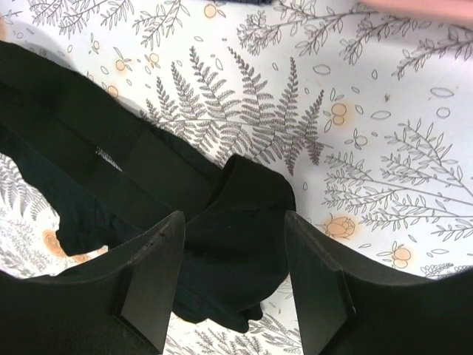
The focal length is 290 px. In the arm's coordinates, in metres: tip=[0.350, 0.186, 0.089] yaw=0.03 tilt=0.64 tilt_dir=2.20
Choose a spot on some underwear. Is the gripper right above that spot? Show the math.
Underwear: pixel (244, 230)
Going straight down, the gripper lands at: (252, 198)
Offset right in the image ~ -0.013 m
Offset up in the image ~ -0.036 m
Image right, in the arm's axes = (cos(yaw), sin(yaw)) = (cos(0.03), sin(0.03)) = (1.000, 0.030)
Image up, in the arm's axes = (-sin(yaw), cos(yaw)) = (-0.030, 1.000)
Move = offset right * image right + offset up * image up = -0.013 * (1.000, 0.030) + (-0.036) * (-0.030, 1.000) = (-0.012, -0.036) m
New position = tip + move = (0.350, 0.186) + (-0.012, -0.036) = (0.338, 0.150) m
Distance to move = sqrt((-0.012)**2 + (-0.036)**2) = 0.038 m
Lined up (within 0.02 m)? 0.038 >= 0.02, so no
